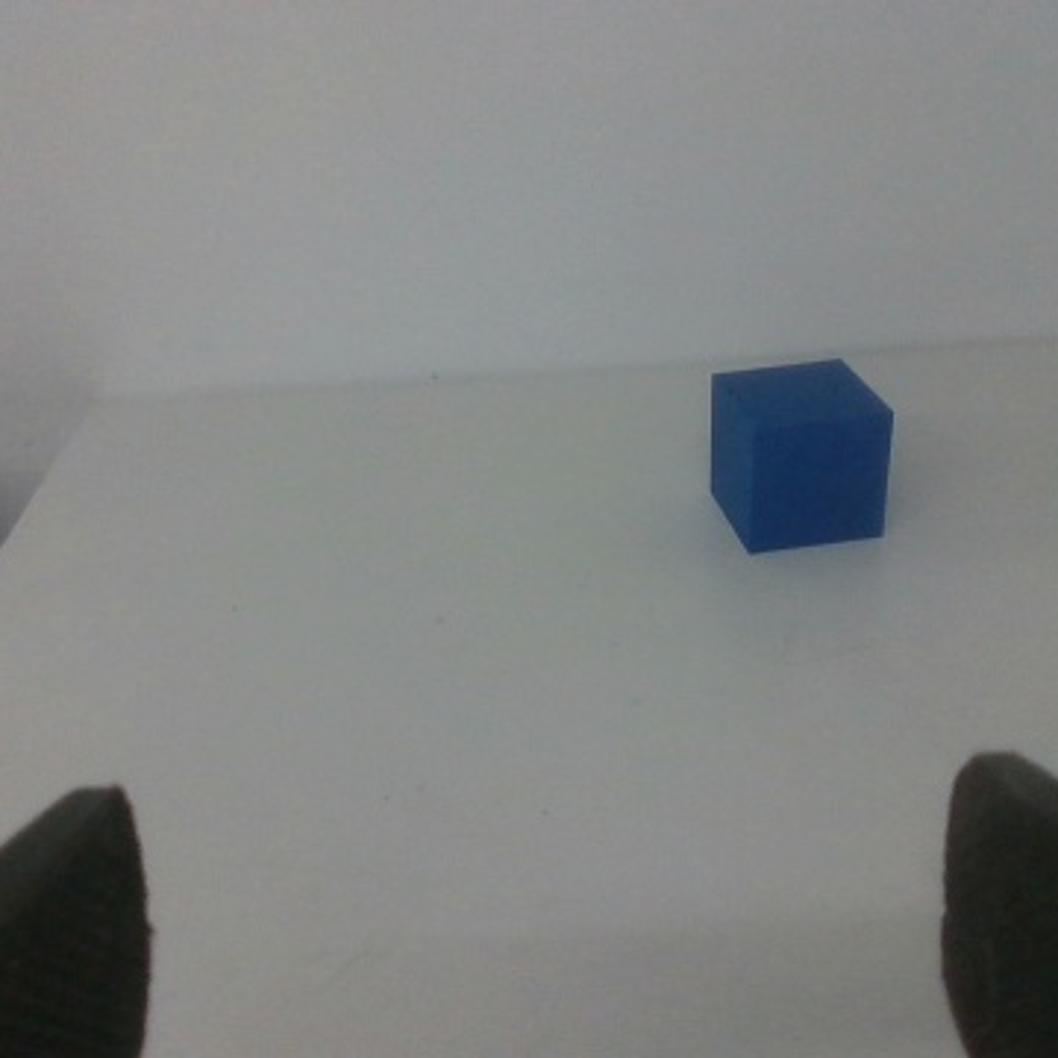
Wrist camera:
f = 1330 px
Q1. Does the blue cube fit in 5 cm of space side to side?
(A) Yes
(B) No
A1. (B) No

